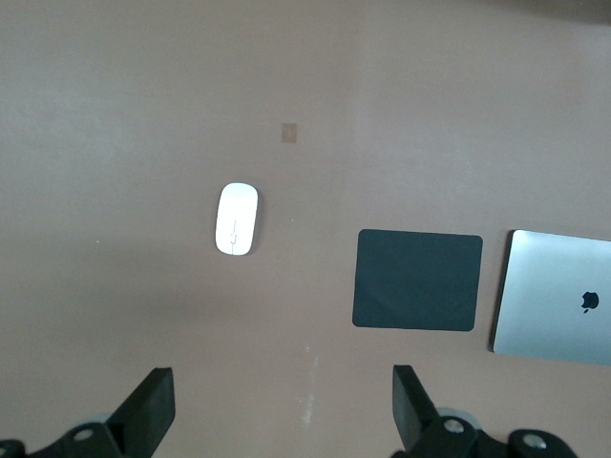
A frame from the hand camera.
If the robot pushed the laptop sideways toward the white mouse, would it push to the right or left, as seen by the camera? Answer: Left
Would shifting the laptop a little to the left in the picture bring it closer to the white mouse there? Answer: Yes
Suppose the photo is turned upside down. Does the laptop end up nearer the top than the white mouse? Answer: Yes
